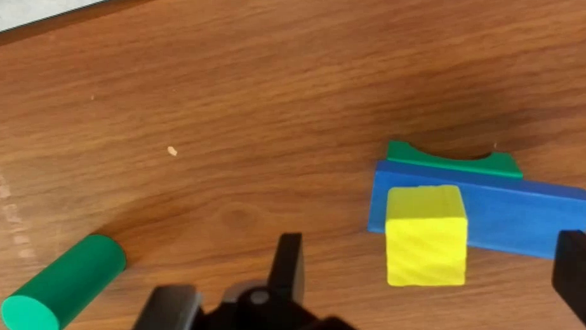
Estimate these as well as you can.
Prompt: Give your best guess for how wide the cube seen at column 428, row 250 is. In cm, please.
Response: Around 2.8cm

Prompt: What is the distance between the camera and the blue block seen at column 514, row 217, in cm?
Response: Around 18.9cm

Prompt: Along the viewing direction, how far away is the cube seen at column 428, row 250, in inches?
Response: Around 6.4in

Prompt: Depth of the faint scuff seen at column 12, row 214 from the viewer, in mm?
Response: Around 276mm

